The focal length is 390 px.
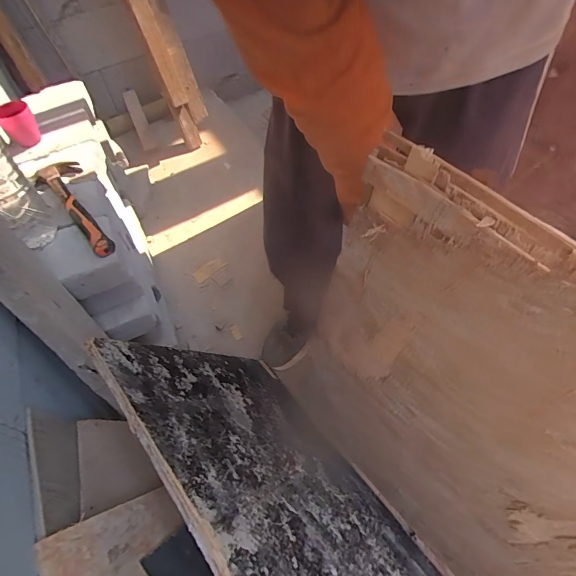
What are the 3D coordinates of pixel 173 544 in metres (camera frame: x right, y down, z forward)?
(-0.181, 0.405, 0.621)

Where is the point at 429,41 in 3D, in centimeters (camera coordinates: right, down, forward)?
(15.6, -27.3, 43.5)

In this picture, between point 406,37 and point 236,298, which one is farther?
point 236,298

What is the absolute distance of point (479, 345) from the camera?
39.9 cm

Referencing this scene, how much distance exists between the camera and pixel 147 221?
1.340m

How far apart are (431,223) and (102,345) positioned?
43.4cm

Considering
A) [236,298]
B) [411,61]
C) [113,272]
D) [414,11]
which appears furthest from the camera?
[236,298]

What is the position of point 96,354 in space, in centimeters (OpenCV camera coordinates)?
(-24.5, 8.5, 50.3)

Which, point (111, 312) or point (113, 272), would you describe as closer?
point (113, 272)

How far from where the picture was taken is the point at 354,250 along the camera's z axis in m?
0.462

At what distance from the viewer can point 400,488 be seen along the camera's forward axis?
0.748 m

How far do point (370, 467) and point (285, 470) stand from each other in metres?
0.262

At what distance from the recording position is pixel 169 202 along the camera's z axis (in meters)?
1.457

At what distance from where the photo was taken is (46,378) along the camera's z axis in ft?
2.366

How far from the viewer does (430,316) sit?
431mm

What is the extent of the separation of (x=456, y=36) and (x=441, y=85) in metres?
0.059

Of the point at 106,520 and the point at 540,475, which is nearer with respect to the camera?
the point at 540,475

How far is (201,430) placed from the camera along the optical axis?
1.759 ft

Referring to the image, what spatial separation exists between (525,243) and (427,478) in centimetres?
49.1

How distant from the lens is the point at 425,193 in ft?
1.141

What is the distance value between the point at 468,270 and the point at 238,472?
1.268 ft

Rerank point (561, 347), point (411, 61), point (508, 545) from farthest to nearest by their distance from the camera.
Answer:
point (508, 545) → point (411, 61) → point (561, 347)

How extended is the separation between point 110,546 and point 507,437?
55.5cm
